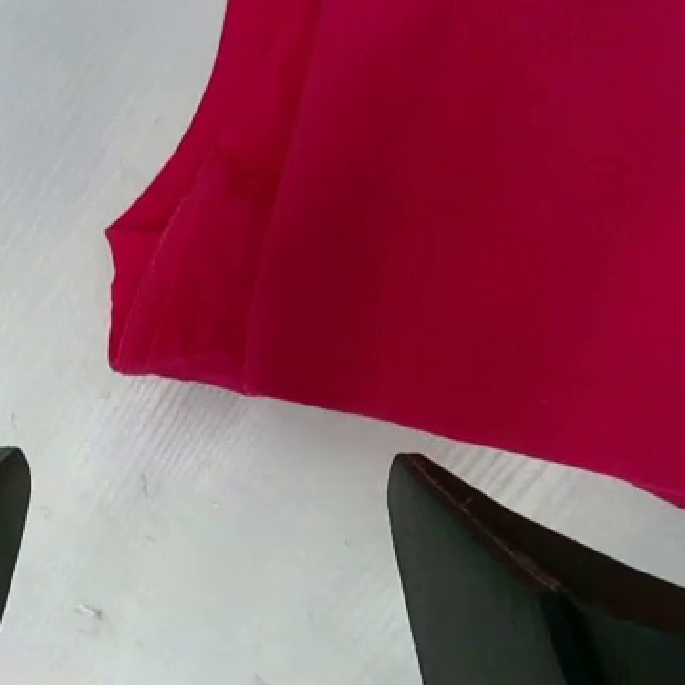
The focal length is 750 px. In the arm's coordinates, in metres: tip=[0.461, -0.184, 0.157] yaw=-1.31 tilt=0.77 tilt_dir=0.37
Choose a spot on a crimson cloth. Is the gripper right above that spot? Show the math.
Crimson cloth: pixel (506, 182)
Where the gripper would land: (248, 398)
Gap right in the picture ~ 0.079 m
Gap up in the picture ~ 0.068 m
Picture right, in the arm's axes = (cos(yaw), sin(yaw)) = (cos(-1.31), sin(-1.31)) = (0.258, -0.966)
Picture up, in the arm's axes = (-sin(yaw), cos(yaw)) = (0.966, 0.258)
Move = gap right * picture right + gap up * picture up = 0.079 * (0.258, -0.966) + 0.068 * (0.966, 0.258) = (0.086, -0.059) m
Target = tip + move = (0.461, -0.184) + (0.086, -0.059) = (0.547, -0.243) m
Length of the move = sqrt(0.086**2 + (-0.059)**2) = 0.104 m
Lined up (within 0.02 m)? 0.104 >= 0.02, so no
